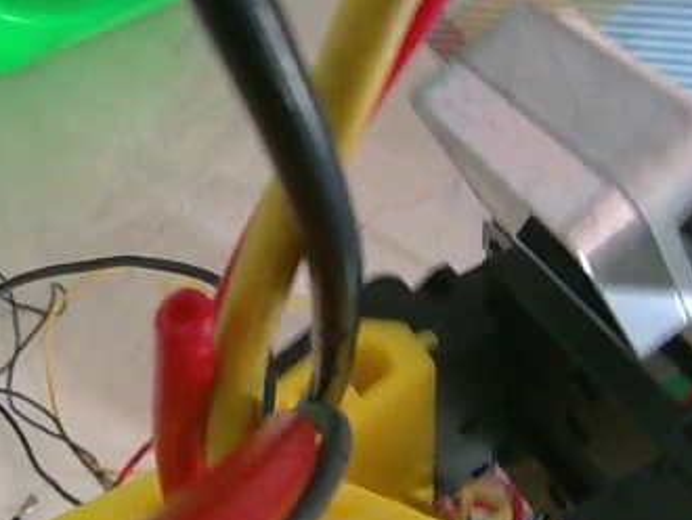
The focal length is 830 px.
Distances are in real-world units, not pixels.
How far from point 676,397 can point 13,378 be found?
0.305 meters

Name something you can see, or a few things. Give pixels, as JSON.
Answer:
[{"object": "thin black wire", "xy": [5, 412]}, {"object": "cables", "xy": [300, 179]}]

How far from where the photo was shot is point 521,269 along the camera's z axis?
171 millimetres

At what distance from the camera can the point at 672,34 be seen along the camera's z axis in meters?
0.642

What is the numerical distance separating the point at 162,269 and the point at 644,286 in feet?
1.161

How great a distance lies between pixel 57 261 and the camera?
40.9 cm

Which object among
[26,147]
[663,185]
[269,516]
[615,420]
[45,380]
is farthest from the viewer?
[26,147]

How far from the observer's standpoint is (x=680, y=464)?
14.5 cm

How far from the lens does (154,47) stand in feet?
1.658

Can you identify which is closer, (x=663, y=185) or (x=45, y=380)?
(x=663, y=185)

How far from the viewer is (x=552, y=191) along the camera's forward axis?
110 mm

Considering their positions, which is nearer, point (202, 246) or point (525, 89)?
point (525, 89)

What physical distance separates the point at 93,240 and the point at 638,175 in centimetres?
36.1

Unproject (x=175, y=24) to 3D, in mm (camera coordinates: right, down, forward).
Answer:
(-112, -155, 524)

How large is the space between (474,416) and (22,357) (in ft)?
0.864

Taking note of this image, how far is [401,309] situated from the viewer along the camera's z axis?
0.175 m

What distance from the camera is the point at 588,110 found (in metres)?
0.113

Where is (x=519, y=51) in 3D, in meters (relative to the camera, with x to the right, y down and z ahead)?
(0.025, -0.030, 0.120)
